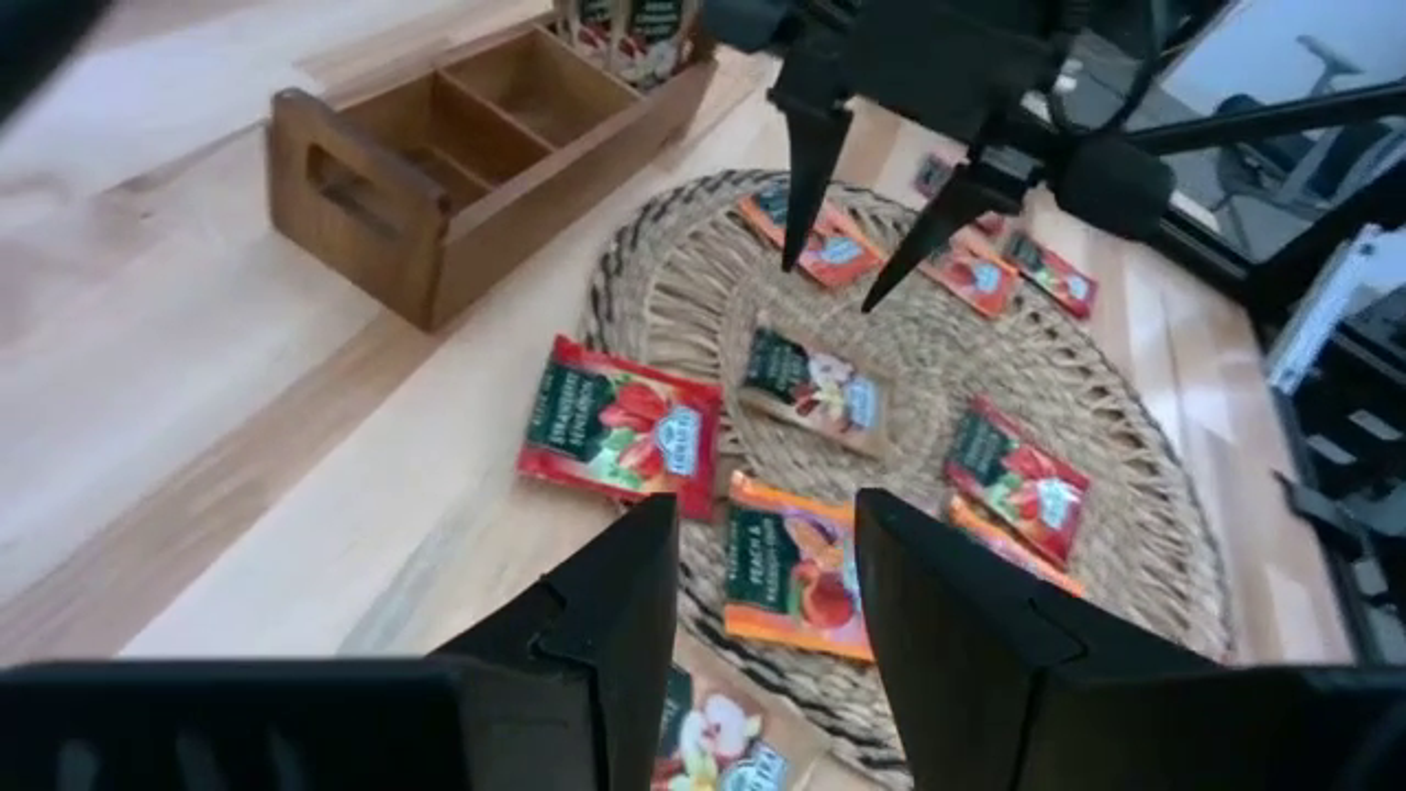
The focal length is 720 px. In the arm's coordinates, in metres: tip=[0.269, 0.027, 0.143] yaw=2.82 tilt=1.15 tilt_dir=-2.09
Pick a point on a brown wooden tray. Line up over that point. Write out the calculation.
Brown wooden tray: at (427, 196)
Spot straight below the gripper: (539, 778)
Gap right in the picture ≈ -0.082 m
Gap up in the picture ≈ 0.147 m
Picture right, in the arm's axes = (cos(yaw), sin(yaw)) = (cos(2.82), sin(2.82)) = (-0.949, 0.316)
Picture up, in the arm's axes = (-sin(yaw), cos(yaw)) = (-0.316, -0.949)
Move = gap right × picture right + gap up × picture up = -0.082 × (-0.949, 0.316) + 0.147 × (-0.316, -0.949) = (0.031, -0.165) m
Target = tip + move = (0.269, 0.027) + (0.031, -0.165) = (0.300, -0.138) m
Distance to move = √(0.031² + (-0.165)²) = 0.168 m
Lined up before moving (within 0.02 m)? 0.168 ≥ 0.02, so no
